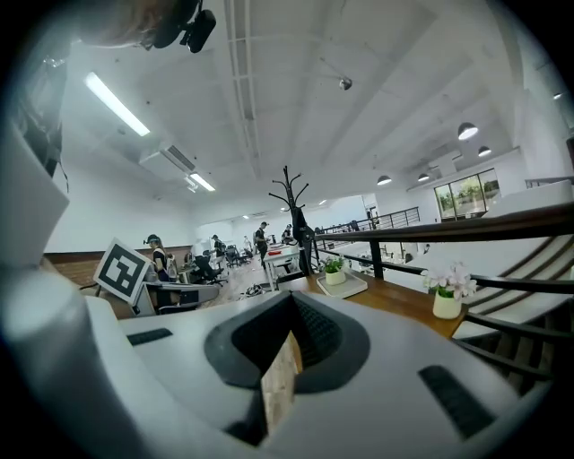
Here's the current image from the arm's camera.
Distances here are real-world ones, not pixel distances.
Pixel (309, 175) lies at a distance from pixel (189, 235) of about 4.900 meters.
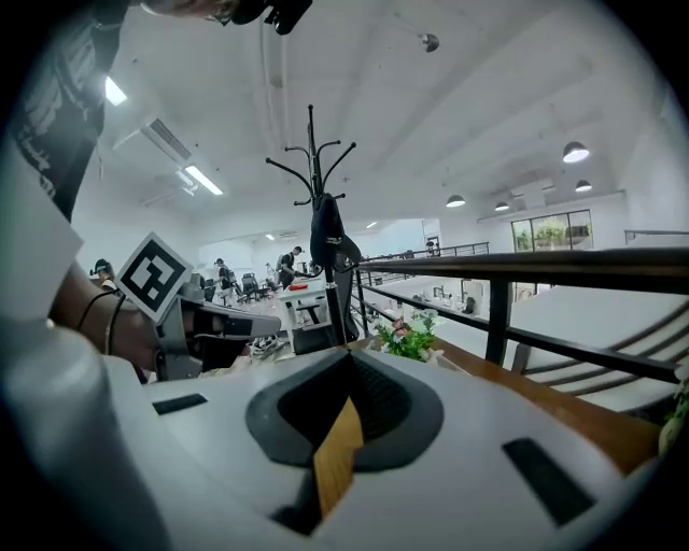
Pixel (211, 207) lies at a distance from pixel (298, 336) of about 4.345 meters.
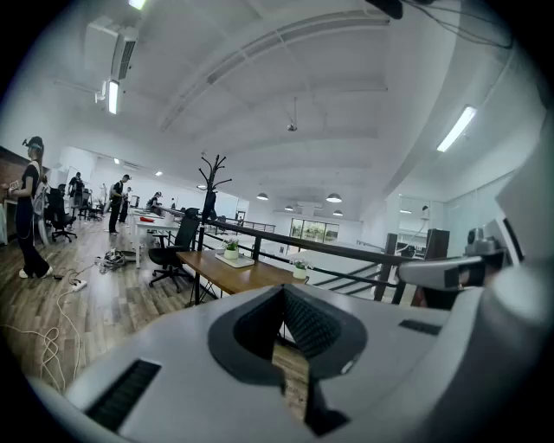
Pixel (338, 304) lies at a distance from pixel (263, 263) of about 1.195 meters.
